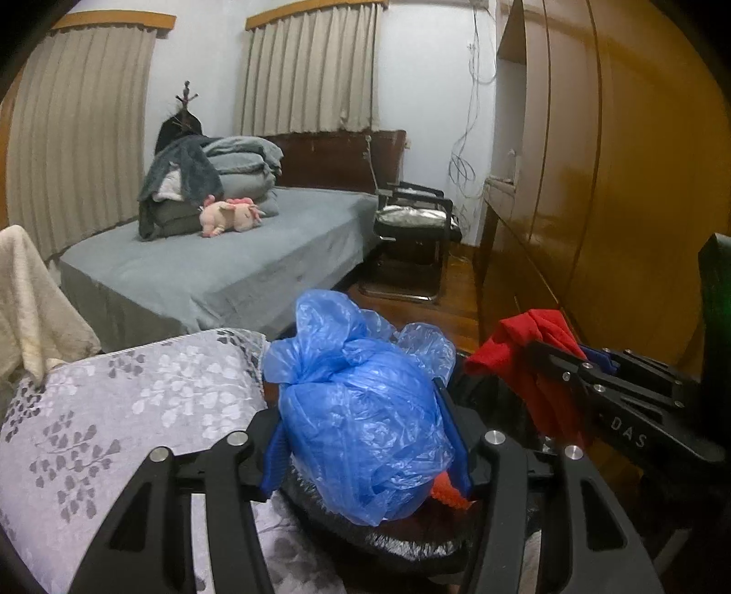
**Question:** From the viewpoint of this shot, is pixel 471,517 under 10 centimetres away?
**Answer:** no

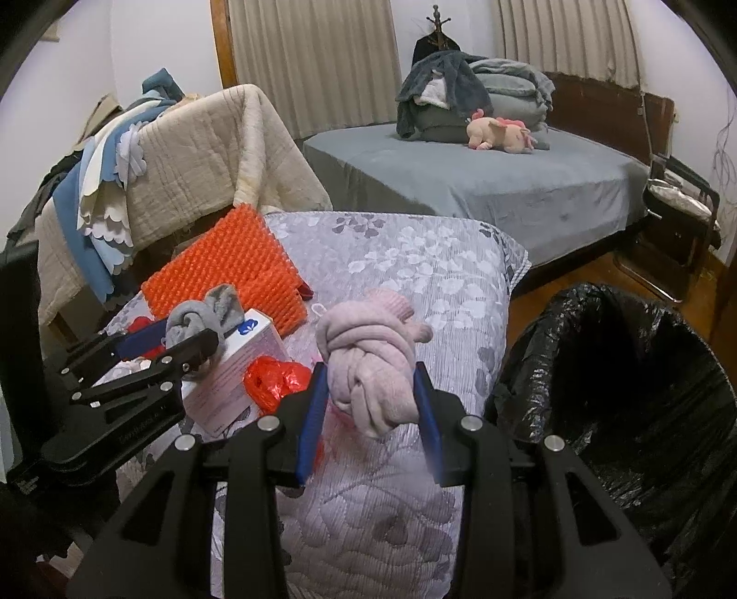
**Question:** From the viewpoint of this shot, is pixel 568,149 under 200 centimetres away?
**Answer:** yes

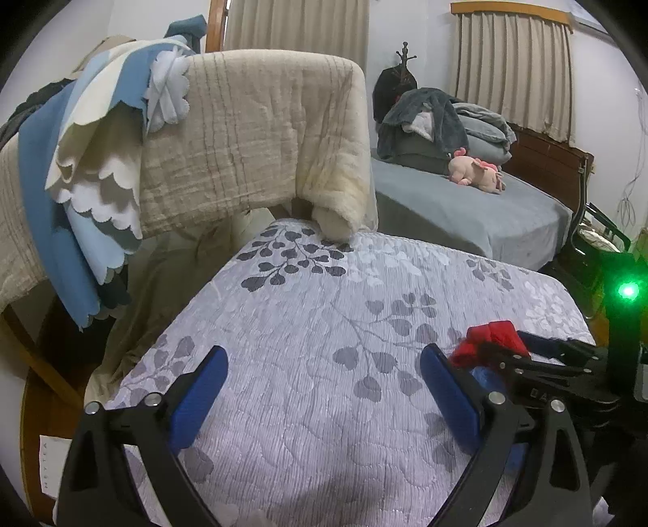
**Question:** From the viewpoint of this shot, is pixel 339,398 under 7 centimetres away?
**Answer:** no

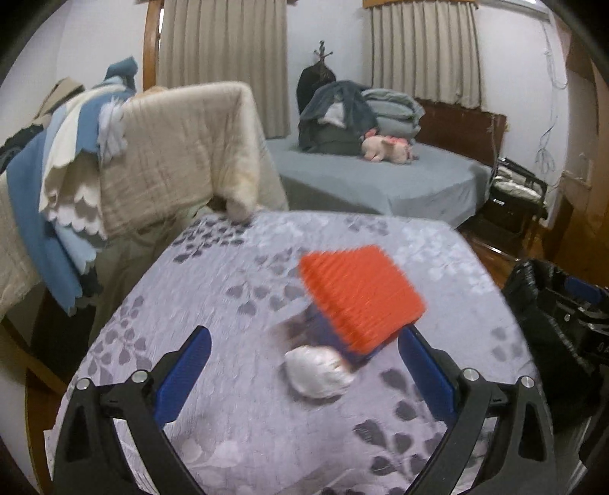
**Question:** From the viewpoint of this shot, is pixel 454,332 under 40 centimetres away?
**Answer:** yes

